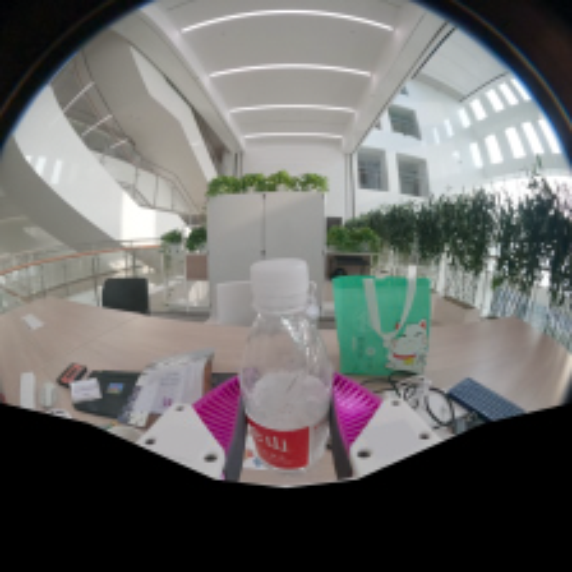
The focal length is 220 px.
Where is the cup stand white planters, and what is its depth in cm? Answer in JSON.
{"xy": [269, 231], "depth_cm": 270.6}
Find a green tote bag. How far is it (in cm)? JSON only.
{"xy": [384, 325], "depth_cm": 47.8}
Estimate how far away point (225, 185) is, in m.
2.679
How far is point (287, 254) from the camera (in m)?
2.732
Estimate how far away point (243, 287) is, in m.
0.956
